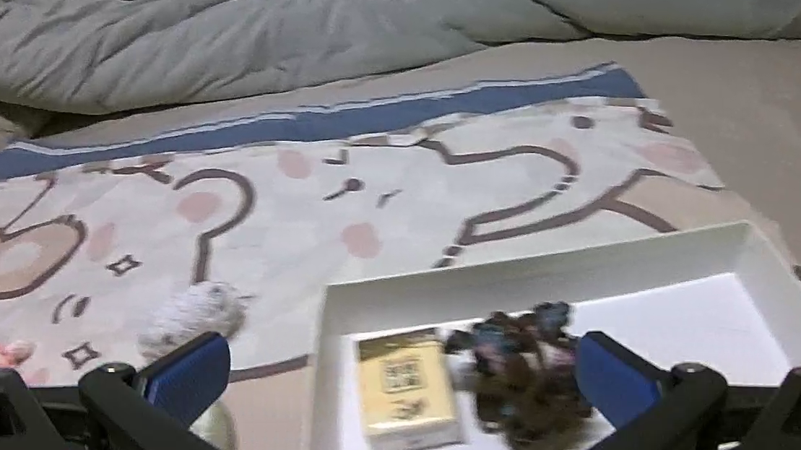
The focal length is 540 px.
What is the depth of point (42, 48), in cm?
61.9
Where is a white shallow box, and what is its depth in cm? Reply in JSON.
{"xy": [749, 249], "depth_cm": 34.1}
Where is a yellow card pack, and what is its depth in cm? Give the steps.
Location: (405, 387)
Edges: (360, 402), (451, 383)
Size in pixels = √((451 - 360)² + (402 - 383)²) = 93 px
Actual size ≈ 5.4 cm
Distance from the camera = focal length × actual size / size in pixels = 540 × 5.4 / 93 = 31.4 cm
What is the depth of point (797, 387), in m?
0.070
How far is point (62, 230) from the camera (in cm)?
47.9
